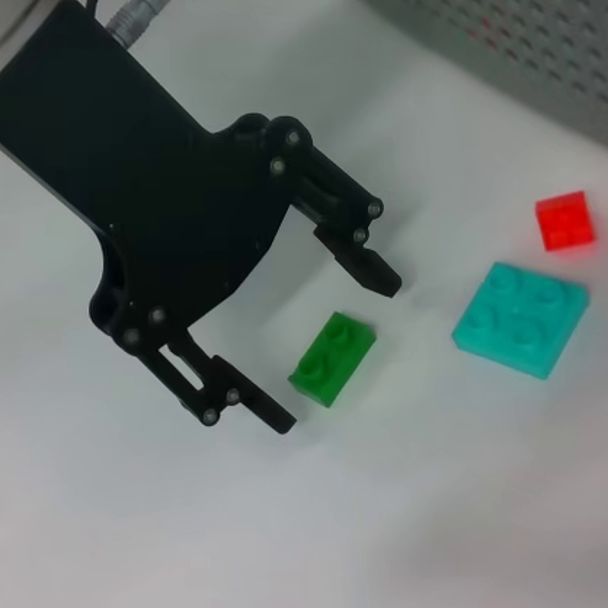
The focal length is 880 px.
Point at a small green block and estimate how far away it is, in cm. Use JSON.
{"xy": [333, 354], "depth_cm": 31.1}
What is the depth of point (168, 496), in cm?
32.5
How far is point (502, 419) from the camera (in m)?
0.279
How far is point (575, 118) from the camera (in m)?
0.304
